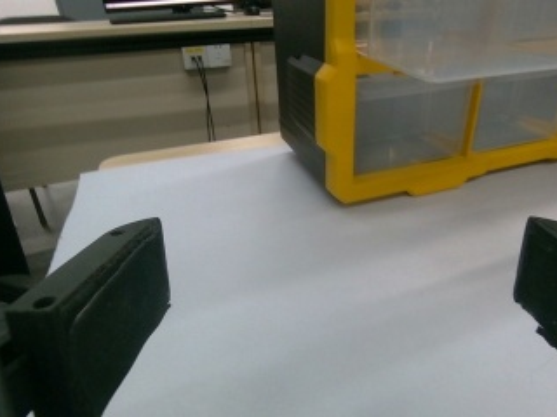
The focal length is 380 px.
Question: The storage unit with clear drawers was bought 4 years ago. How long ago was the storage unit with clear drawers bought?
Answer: It was bought 4 years ago.

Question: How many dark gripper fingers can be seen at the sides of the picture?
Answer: There are two gripper fingers.

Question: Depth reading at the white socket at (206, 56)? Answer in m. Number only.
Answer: 1.31

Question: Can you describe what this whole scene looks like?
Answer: A yellow and black storage unit with clear drawers stands on a white-covered table, with two dark gripper fingers reaching in from the sides. Behind it is another desk with a beige panel, a power outlet and part of a screen.

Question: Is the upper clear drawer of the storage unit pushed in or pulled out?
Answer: Pulled out

